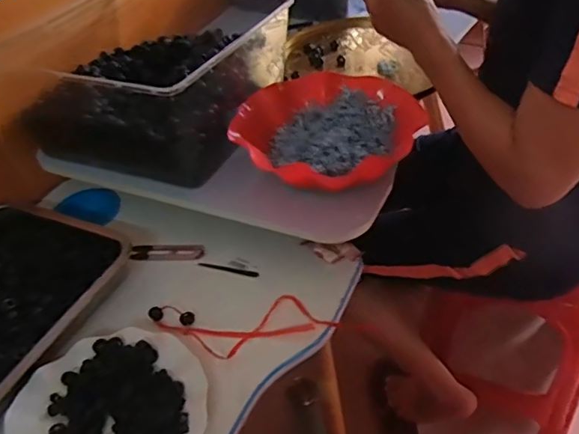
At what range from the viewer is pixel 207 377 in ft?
1.748

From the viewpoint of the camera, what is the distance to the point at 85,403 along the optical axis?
52.9cm

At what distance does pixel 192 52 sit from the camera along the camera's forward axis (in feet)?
2.454

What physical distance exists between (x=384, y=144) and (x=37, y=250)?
413mm

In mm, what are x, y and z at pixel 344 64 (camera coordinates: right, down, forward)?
(92, -252, 885)

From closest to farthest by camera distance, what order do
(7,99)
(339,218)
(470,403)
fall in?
(339,218) → (7,99) → (470,403)

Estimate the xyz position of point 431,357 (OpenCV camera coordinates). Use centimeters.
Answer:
(27.4, 27.0, 99.4)

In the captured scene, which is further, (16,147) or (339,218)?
(16,147)

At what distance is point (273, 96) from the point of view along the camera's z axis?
0.704 metres

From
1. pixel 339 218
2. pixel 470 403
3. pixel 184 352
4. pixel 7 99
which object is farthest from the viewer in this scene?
pixel 470 403

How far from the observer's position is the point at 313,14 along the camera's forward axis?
1.021 meters

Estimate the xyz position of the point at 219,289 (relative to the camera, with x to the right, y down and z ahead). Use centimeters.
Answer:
(-11.1, 11.6, 84.4)

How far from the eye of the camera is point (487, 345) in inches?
41.81

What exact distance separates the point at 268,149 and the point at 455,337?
0.650 meters

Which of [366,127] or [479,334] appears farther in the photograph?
[479,334]

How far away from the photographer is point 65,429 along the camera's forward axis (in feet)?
1.689

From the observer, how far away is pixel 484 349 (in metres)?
1.067

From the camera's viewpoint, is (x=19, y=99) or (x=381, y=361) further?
(x=381, y=361)

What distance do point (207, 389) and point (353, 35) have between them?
0.688 metres

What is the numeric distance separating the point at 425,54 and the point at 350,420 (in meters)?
0.708

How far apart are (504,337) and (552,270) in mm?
239

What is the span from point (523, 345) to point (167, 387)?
0.791 metres

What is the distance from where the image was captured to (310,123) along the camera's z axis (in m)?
0.682
